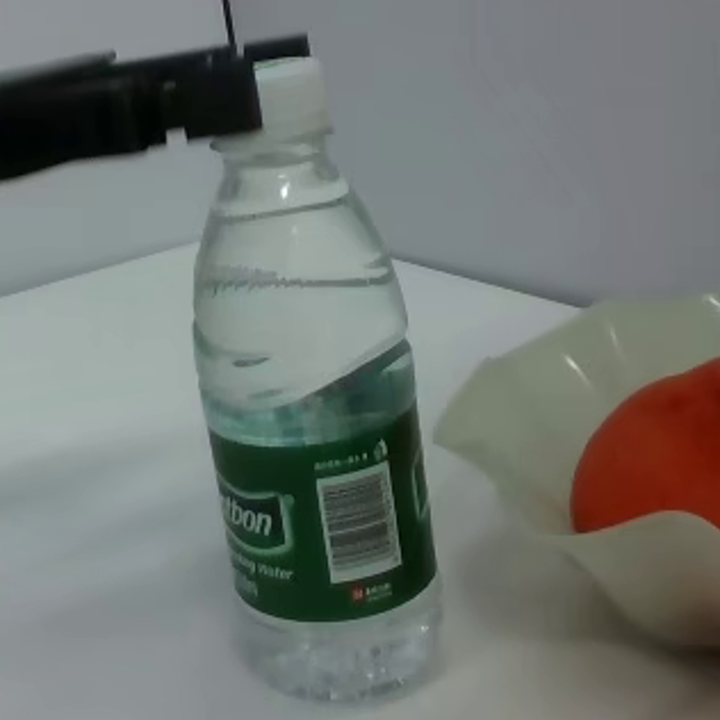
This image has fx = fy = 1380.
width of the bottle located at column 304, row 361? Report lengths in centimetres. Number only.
5.7
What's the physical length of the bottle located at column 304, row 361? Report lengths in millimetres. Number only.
176
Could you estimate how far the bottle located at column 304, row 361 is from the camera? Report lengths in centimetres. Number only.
35.7
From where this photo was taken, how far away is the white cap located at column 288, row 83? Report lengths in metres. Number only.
0.347
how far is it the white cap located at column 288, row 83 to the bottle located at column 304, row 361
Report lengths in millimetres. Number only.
71
